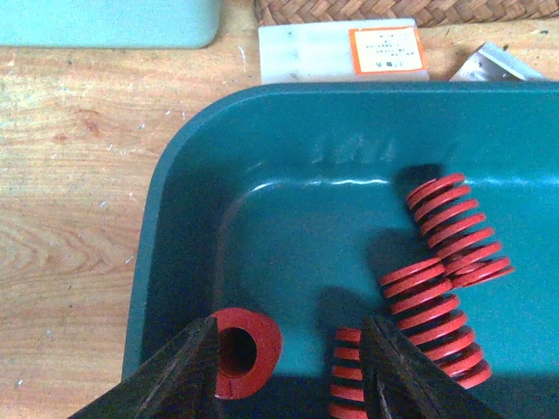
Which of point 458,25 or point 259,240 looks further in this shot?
point 458,25

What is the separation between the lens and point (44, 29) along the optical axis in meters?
0.200

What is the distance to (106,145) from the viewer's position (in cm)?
20.1

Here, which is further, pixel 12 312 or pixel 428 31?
pixel 428 31

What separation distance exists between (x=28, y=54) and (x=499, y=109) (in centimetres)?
27.8

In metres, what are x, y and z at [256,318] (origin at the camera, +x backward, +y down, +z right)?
(-0.118, 0.036, -0.010)

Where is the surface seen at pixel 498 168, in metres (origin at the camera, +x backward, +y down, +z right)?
(-0.180, -0.024, 0.114)

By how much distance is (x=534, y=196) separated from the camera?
0.184 meters

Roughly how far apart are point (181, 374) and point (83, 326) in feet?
0.436

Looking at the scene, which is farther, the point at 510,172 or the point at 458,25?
the point at 458,25

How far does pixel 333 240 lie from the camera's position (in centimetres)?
17.8

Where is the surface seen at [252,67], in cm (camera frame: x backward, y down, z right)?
(-21.8, -9.4, -2.1)

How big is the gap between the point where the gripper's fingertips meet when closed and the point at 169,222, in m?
0.062

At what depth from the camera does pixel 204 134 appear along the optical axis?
0.133 m

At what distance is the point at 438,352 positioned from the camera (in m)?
0.136

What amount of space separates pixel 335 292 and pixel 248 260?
47 millimetres

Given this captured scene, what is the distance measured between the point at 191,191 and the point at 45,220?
10.4cm

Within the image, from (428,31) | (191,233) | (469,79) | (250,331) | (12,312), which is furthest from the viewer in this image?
(428,31)

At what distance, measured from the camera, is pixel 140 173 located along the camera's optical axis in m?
0.195

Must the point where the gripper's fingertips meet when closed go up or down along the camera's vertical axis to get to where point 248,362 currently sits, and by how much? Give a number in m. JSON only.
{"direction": "down", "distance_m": 0.024}

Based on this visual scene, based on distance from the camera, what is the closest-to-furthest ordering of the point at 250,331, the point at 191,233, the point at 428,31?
the point at 250,331 → the point at 191,233 → the point at 428,31

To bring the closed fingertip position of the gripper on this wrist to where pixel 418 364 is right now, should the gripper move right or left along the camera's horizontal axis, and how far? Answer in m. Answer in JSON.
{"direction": "right", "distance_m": 0.024}

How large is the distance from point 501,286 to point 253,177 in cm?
13.8

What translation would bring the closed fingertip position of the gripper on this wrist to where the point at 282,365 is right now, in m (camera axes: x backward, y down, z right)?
(-0.064, 0.038, -0.002)

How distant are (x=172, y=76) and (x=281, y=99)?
0.115m

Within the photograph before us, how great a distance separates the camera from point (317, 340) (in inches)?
6.42

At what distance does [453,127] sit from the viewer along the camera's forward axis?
151 millimetres
